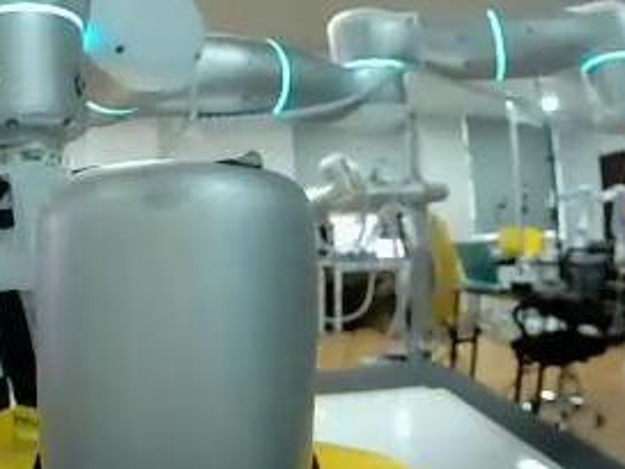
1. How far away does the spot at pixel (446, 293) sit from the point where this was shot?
280.3 cm
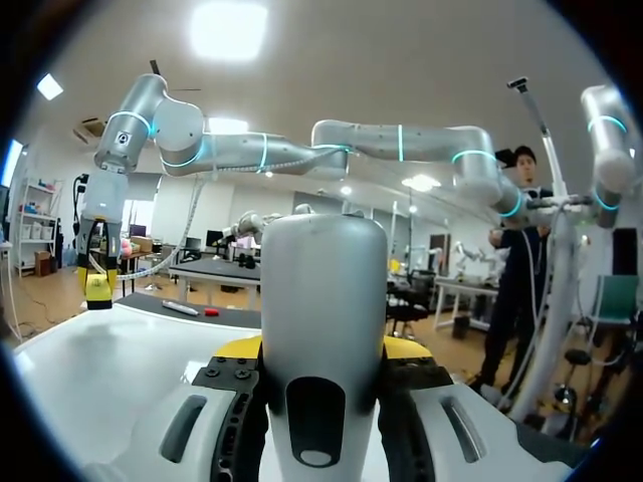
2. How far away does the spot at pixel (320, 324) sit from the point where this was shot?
6.8 cm
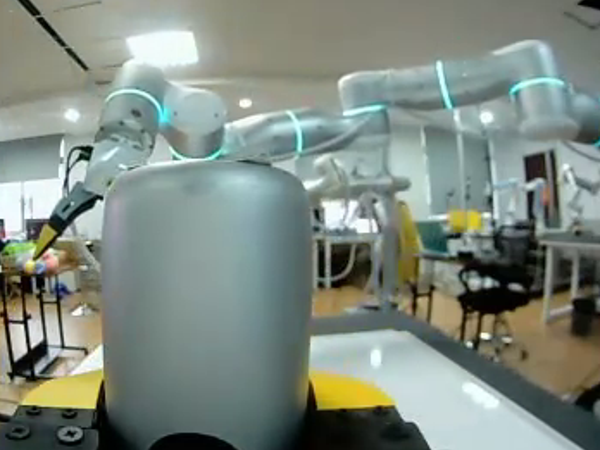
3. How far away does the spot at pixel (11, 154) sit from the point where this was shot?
406.7 cm
